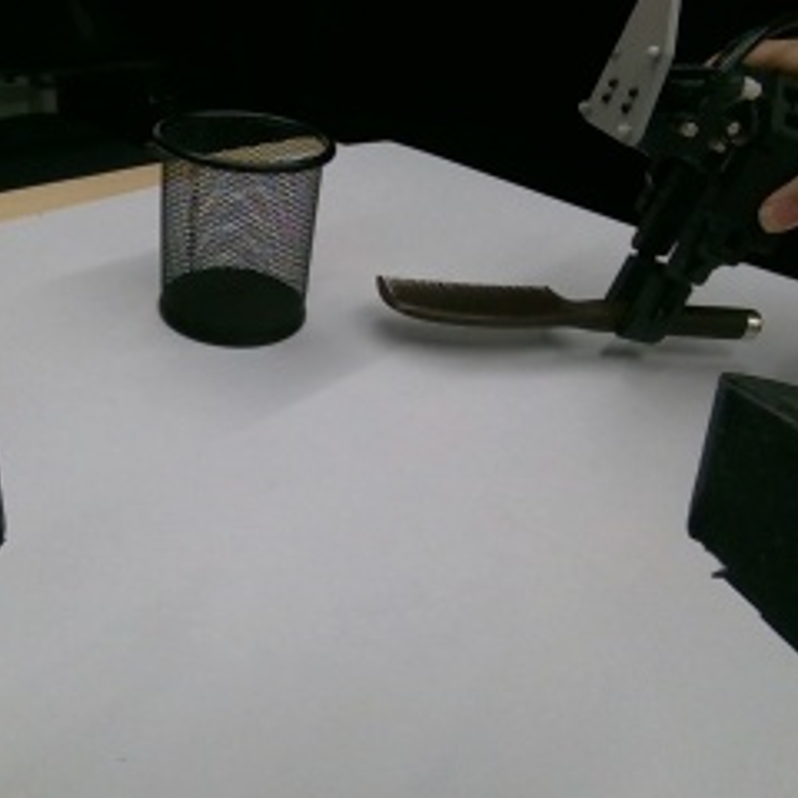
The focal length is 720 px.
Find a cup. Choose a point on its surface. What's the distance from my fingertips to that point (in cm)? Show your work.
Where the fingertips would meet: at (363, 412), depth ≈ 11.2 cm
Cup: at (227, 241), depth ≈ 34.7 cm
Forward = object depth - fingertip depth = 34.7 - 11.2 = 23.5 cm
Right of the fingertips ≈ -4.4 cm
Down from the fingertips ≈ -7.8 cm
Straight-line distance = sqrt(forward^2 + right^2 + down^2) = sqrt(23.5^2 + (-4.4)^2 + (-7.8)^2) = 25.1 cm
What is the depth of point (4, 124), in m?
1.324
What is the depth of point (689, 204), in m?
0.373
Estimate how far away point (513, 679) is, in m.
0.234
